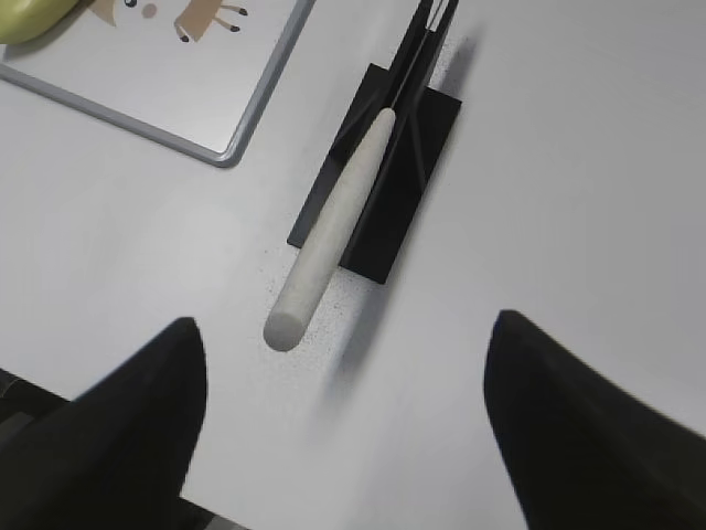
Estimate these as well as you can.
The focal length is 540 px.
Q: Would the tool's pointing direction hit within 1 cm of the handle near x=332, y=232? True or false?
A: false
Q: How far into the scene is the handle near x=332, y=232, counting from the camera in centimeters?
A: 25.1
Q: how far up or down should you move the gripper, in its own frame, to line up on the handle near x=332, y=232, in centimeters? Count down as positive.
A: 2.5
